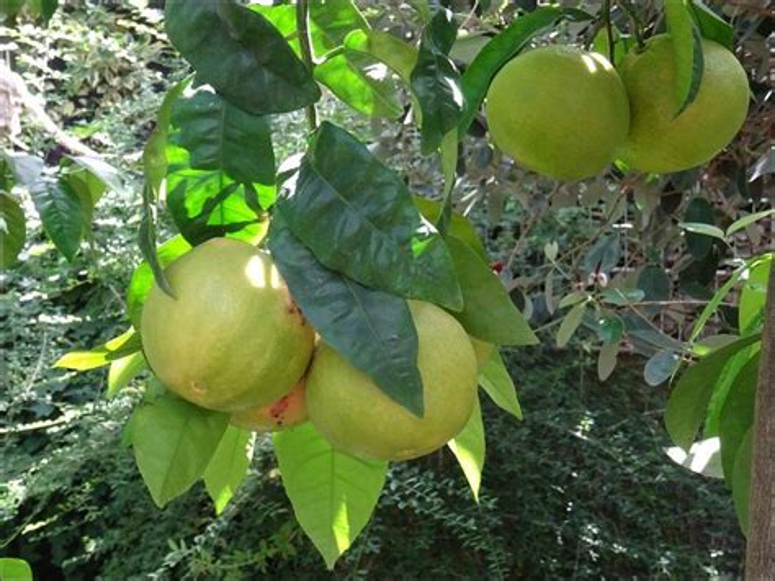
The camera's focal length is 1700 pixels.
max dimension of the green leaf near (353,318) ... 14.1 cm
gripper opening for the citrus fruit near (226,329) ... 10.5 cm
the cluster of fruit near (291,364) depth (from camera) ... 105.8 cm
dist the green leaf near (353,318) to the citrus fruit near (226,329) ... 8.1 cm
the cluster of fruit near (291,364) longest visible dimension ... 21.0 cm
